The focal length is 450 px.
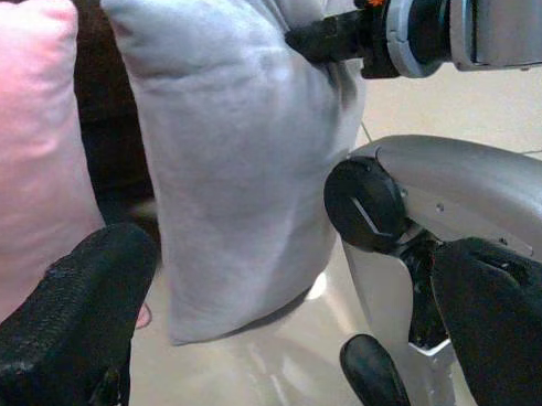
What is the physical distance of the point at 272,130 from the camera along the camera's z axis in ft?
1.19

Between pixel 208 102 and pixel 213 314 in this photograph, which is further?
pixel 213 314

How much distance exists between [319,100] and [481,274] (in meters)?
0.30

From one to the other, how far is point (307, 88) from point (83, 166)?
190 mm

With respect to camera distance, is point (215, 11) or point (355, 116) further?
point (355, 116)

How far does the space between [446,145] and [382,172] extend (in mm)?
52

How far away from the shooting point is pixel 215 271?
1.548 ft

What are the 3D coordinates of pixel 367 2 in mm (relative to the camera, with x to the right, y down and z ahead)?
(66, -138, 316)

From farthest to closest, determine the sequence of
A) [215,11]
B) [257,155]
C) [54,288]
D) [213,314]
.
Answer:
[213,314] → [257,155] → [215,11] → [54,288]

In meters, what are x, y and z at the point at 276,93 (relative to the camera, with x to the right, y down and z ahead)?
(0.004, -0.084, 0.349)

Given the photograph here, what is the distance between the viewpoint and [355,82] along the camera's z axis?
1.295ft

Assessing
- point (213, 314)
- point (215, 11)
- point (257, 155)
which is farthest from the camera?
point (213, 314)

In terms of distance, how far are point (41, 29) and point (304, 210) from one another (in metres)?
0.26

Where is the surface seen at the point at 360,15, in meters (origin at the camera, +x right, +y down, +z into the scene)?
(0.062, -0.131, 0.321)

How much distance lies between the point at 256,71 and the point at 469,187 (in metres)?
0.17

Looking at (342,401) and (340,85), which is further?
(342,401)

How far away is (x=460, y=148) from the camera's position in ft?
1.11

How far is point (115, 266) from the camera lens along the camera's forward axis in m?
0.08

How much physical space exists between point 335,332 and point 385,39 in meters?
0.46

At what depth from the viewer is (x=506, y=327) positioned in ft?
0.26

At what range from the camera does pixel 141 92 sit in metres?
0.35

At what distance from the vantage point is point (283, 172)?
391 mm

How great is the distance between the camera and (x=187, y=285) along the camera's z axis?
0.51m
